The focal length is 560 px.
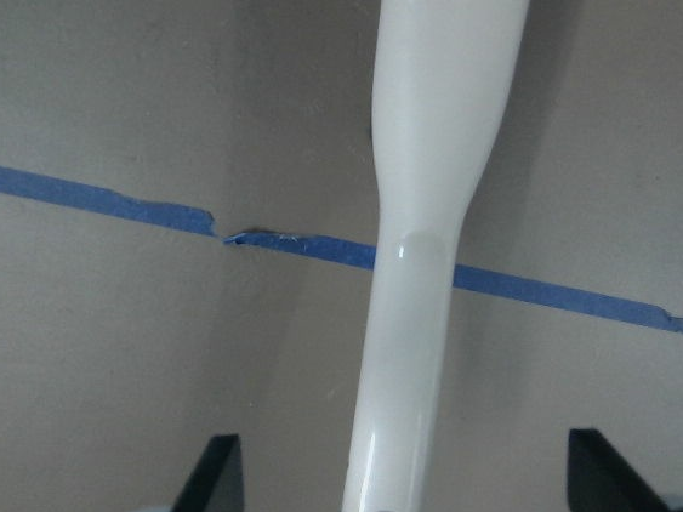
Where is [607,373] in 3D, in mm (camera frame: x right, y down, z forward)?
(115, 51, 242)

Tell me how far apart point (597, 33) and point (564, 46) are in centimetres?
1.2

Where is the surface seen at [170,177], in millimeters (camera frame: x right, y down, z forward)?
(-63, -29, 209)

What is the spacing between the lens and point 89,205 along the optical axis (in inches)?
8.37

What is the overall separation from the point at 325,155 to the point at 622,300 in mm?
136

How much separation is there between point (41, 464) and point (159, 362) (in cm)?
7.6

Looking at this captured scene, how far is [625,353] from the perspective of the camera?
0.783 ft

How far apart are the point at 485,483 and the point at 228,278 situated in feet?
0.499

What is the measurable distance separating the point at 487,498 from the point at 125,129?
22.4cm

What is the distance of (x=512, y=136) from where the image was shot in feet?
0.674

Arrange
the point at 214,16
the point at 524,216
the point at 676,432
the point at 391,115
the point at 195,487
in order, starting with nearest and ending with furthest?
the point at 195,487
the point at 391,115
the point at 214,16
the point at 524,216
the point at 676,432

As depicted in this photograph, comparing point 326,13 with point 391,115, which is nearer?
point 391,115

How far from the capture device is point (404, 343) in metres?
0.158

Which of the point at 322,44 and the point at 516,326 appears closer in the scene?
the point at 322,44

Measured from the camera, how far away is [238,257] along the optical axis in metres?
0.221

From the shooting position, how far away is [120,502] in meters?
0.261

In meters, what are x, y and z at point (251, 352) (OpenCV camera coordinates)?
(-0.037, 0.040, 0.235)

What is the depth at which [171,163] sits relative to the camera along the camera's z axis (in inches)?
8.17

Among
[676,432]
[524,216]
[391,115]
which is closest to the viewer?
[391,115]

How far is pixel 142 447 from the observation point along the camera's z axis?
0.251 meters

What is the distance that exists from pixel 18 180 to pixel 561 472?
260mm

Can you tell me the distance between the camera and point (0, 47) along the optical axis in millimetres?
193
